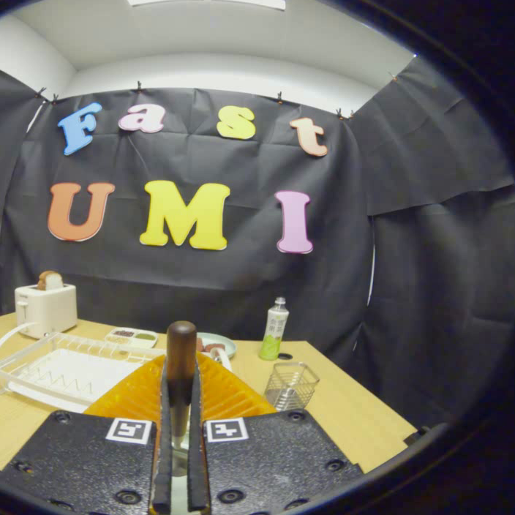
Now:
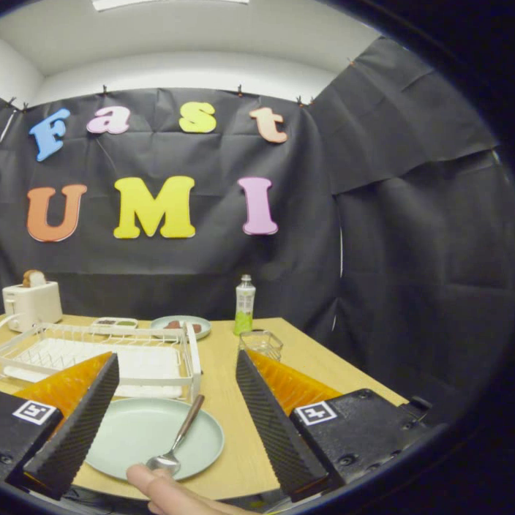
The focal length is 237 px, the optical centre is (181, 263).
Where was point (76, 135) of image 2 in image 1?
[107, 131]
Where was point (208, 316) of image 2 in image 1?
[232, 335]
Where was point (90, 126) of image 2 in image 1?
[122, 122]
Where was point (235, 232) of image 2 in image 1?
[269, 249]
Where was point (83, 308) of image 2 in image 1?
[100, 314]
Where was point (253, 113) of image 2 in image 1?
[293, 122]
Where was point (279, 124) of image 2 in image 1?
[319, 137]
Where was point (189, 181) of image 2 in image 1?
[224, 190]
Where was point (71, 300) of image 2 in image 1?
[88, 304]
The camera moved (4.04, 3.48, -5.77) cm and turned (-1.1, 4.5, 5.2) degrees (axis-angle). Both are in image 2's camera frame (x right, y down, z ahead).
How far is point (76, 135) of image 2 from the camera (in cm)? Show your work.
Same point in image 1: (107, 131)
Lens distortion: too large to triangulate
Depth ≈ 93.7 cm
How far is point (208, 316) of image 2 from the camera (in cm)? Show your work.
Same point in image 1: (232, 335)
Lens distortion: too large to triangulate
Depth ≈ 97.4 cm
